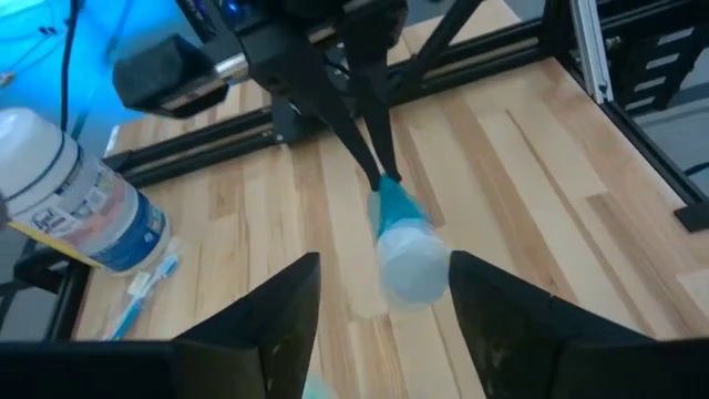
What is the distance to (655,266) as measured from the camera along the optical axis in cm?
33.5

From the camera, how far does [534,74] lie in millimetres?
508

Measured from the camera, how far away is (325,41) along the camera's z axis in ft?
0.575

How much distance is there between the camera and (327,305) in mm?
394

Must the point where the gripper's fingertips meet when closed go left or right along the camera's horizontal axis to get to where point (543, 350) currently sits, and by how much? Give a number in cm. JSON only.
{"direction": "right", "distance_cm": 2.3}

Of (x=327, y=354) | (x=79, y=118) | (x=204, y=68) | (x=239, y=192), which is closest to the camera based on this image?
(x=204, y=68)

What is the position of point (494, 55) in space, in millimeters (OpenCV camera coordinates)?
(204, -217, 526)

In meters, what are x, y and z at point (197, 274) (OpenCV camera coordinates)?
(-0.204, 0.092, 0.459)

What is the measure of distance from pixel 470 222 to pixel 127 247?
41.6 cm

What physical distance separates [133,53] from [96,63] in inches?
133.74

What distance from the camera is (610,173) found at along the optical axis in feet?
1.305

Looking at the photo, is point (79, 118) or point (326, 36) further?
point (79, 118)

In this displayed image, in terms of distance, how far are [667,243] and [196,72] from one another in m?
0.427

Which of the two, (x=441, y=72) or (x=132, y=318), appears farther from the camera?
(x=441, y=72)

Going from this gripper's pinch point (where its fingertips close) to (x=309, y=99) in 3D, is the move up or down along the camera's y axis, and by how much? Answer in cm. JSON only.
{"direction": "up", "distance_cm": 6.5}

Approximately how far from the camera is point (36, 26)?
343.4 centimetres

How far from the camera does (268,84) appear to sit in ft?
0.536

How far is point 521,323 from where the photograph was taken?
6.9 centimetres

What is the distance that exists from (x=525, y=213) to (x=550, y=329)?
369 millimetres

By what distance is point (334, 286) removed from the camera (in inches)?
15.92

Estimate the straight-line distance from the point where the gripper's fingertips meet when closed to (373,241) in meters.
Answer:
0.315

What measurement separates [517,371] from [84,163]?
1.509 feet

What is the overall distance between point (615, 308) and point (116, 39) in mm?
3698

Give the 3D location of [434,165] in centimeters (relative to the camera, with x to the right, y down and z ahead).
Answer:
(10.1, -4.8, 46.2)

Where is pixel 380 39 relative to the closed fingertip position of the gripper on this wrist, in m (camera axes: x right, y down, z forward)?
(0.000, -0.090, 0.045)

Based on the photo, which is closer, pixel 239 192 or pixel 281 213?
pixel 281 213

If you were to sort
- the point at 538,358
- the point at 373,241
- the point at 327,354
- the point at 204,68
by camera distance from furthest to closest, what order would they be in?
the point at 373,241
the point at 327,354
the point at 204,68
the point at 538,358
